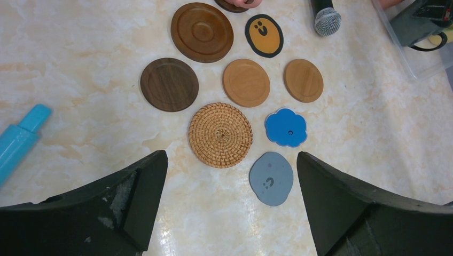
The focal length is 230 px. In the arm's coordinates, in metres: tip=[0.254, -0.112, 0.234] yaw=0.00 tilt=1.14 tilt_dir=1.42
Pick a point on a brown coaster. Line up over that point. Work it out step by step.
Brown coaster: at (220, 135)
Going straight down, the gripper lands at: (184, 174)
Offset right in the image: about 0.055 m
Offset up in the image: about 0.063 m
Image right, in the arm's axes = (cos(yaw), sin(yaw)) = (cos(0.00), sin(0.00)) = (1.000, 0.000)
Image up, in the arm's axes = (-sin(yaw), cos(yaw)) = (0.000, 1.000)
Move = offset right * image right + offset up * image up = 0.055 * (1.000, 0.000) + 0.063 * (0.000, 1.000) = (0.055, 0.063) m
Target = tip + move = (0.254, -0.112) + (0.055, 0.063) = (0.309, -0.049) m
Distance to move = sqrt(0.055^2 + 0.063^2) = 0.084 m
Lined up before the move (within 0.02 m)? 0.084 >= 0.02, so no
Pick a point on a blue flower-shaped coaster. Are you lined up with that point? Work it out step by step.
Blue flower-shaped coaster: at (285, 124)
Going straight down, the gripper lands at: (184, 174)
Offset right in the image: about 0.179 m
Offset up in the image: about 0.095 m
Image right, in the arm's axes = (cos(yaw), sin(yaw)) = (cos(0.00), sin(0.00)) = (1.000, 0.000)
Image up, in the arm's axes = (-sin(yaw), cos(yaw)) = (0.000, 1.000)
Move = offset right * image right + offset up * image up = 0.179 * (1.000, 0.000) + 0.095 * (0.000, 1.000) = (0.179, 0.095) m
Target = tip + move = (0.254, -0.112) + (0.179, 0.095) = (0.433, -0.017) m
Distance to move = sqrt(0.179^2 + 0.095^2) = 0.203 m
Lined up (within 0.02 m)? 0.203 >= 0.02, so no
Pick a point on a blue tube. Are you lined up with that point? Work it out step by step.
Blue tube: at (19, 138)
Going straight down, the gripper lands at: (184, 174)
Offset right in the image: about -0.199 m
Offset up in the image: about 0.035 m
Image right, in the arm's axes = (cos(yaw), sin(yaw)) = (cos(0.00), sin(0.00)) = (1.000, 0.000)
Image up, in the arm's axes = (-sin(yaw), cos(yaw)) = (0.000, 1.000)
Move = offset right * image right + offset up * image up = -0.199 * (1.000, 0.000) + 0.035 * (0.000, 1.000) = (-0.199, 0.035) m
Target = tip + move = (0.254, -0.112) + (-0.199, 0.035) = (0.055, -0.077) m
Distance to move = sqrt((-0.199)^2 + 0.035^2) = 0.202 m
Lined up (within 0.02 m)? 0.202 >= 0.02, so no
